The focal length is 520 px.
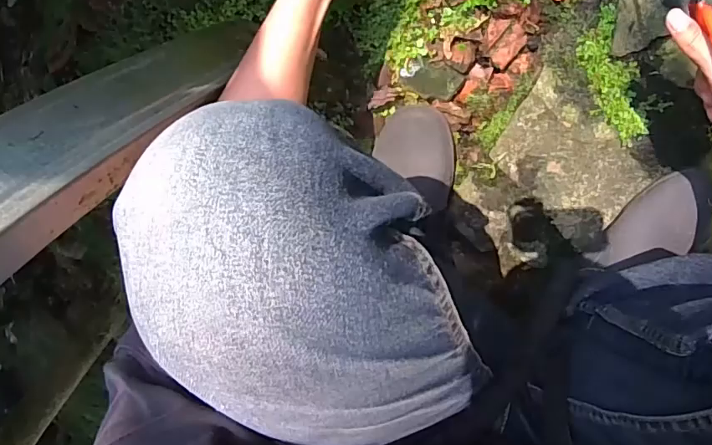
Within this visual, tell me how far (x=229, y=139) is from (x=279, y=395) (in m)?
0.093

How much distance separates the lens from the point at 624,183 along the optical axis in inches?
19.72

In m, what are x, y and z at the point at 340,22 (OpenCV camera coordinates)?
(-0.019, -0.211, 0.520)

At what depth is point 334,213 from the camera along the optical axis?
0.167 metres

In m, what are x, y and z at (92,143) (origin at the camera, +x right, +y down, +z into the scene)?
(-0.158, -0.041, 0.277)

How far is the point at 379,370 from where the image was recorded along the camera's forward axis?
0.657 feet

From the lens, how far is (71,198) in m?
0.254

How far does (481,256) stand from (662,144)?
25.1cm

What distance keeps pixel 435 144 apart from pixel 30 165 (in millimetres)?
410

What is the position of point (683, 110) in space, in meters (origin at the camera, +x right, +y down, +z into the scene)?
(0.336, -0.106, 0.445)

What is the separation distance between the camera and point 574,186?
523 mm

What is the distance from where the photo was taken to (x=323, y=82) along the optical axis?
21.86 inches

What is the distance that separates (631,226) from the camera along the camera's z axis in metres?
0.475

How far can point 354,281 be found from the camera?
166 mm

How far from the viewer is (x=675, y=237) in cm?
46.3
